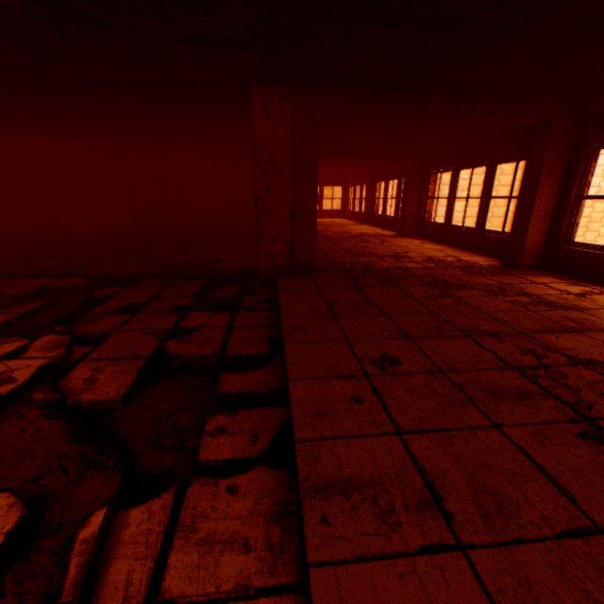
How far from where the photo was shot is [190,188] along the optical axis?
29.6 ft

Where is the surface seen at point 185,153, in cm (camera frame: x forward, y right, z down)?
(870, -336, -428)

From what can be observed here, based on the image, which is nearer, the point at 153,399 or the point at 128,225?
the point at 153,399

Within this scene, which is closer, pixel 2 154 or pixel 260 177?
pixel 260 177

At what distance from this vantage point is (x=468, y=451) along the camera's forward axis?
1481 millimetres

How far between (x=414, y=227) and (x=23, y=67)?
9.64m

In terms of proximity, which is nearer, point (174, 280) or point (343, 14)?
point (343, 14)

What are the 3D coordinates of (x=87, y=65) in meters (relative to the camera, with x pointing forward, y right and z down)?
(3.59, -2.55, -2.81)

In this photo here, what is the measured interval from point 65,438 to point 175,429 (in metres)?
0.57

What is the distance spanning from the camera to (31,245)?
24.9 ft

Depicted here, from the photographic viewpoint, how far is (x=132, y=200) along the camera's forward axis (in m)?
8.95

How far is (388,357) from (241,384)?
114cm

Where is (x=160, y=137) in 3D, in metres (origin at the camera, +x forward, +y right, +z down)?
(7.81, -3.65, -4.26)

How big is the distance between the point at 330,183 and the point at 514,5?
17157 millimetres

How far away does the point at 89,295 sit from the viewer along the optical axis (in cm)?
406

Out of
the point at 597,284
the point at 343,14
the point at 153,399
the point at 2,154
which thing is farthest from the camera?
the point at 2,154

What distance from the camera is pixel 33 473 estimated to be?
4.91 feet

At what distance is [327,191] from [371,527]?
3987 cm

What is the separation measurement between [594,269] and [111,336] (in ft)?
21.5

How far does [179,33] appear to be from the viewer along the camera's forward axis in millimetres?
2836

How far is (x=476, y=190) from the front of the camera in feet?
131

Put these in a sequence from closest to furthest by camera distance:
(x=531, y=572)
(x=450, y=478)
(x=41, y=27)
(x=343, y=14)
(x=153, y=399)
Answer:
1. (x=531, y=572)
2. (x=450, y=478)
3. (x=153, y=399)
4. (x=343, y=14)
5. (x=41, y=27)

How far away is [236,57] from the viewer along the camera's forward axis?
3324mm
